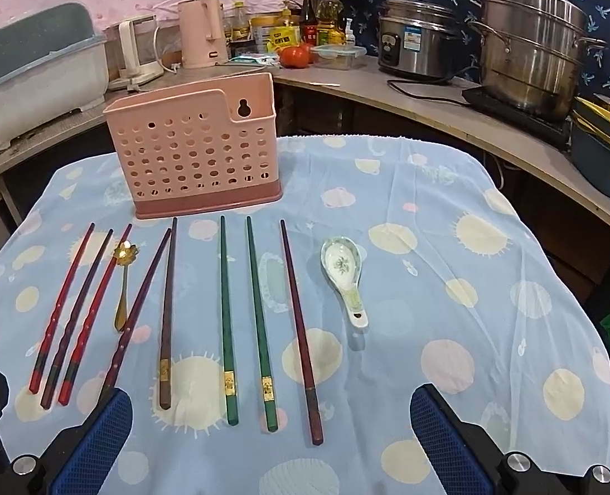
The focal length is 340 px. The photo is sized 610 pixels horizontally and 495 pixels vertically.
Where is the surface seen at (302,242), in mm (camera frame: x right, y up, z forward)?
(-2, 5, 349)

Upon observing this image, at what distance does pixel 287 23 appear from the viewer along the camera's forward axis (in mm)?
1025

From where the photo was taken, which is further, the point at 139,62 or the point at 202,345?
the point at 139,62

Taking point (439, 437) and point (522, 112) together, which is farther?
point (522, 112)

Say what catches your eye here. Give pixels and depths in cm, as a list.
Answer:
- maroon chopstick [300, 334]: 26.4 cm
- white ceramic soup spoon [345, 278]: 30.8 cm
- perforated pink plastic utensil holder [195, 155]: 35.9 cm

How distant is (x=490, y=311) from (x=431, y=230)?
0.12m

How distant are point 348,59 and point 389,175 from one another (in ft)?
2.31

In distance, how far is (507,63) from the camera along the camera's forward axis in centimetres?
60.6

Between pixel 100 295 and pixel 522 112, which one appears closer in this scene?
pixel 100 295

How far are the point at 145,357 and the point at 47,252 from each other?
0.24m

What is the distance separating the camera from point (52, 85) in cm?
57.5

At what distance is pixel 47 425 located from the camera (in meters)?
0.18

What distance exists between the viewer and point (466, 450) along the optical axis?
0.07 meters

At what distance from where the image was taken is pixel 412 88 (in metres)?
0.83

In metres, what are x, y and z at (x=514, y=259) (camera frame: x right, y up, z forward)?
(0.227, -0.005, 0.326)

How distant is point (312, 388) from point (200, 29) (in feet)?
3.48

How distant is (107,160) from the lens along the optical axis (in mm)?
521

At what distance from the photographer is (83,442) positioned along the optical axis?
0.07m
